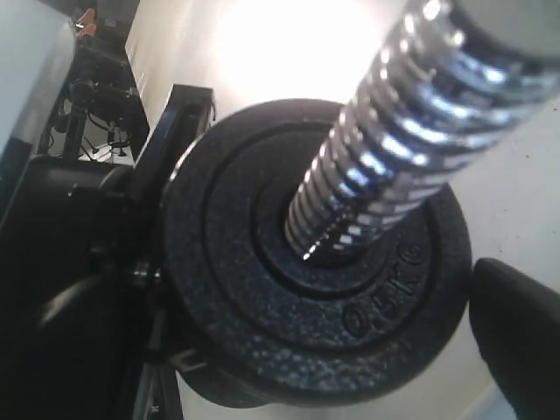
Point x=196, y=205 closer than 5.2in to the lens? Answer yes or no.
yes

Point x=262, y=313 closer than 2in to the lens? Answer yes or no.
no

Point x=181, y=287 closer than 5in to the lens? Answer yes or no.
yes

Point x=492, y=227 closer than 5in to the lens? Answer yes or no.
no

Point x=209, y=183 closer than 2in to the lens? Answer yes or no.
no

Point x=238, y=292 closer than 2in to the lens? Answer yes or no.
no

